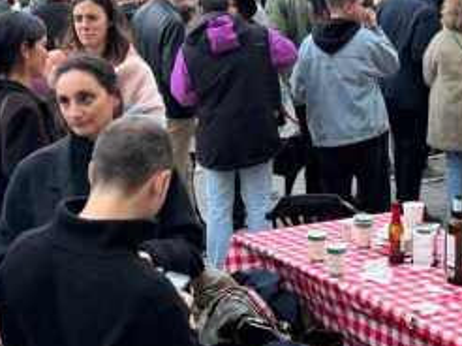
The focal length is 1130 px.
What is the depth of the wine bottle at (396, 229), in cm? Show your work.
Endpoints: (395, 202), (395, 264)
Actual size: about 26.0 cm
Apparent size = 264 - 202 = 62 px
Distance from the camera = focal length * actual size / apparent size = 1130 * 26.0 / 62 = 473.9 cm
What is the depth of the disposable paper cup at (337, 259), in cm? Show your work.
Endpoints: (337, 242), (335, 277)
Actual size: about 14.1 cm
Apparent size = sqrt((337 - 335)^2 + (277 - 242)^2) = 35 px
Distance from the camera = focal length * actual size / apparent size = 1130 * 14.1 / 35 = 455.2 cm
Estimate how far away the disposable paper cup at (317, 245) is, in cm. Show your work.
Endpoints: (318, 230), (317, 263)
Actual size: about 13.8 cm
Apparent size = sqrt((318 - 317)^2 + (263 - 230)^2) = 33 px
Distance from the camera = focal length * actual size / apparent size = 1130 * 13.8 / 33 = 472.5 cm
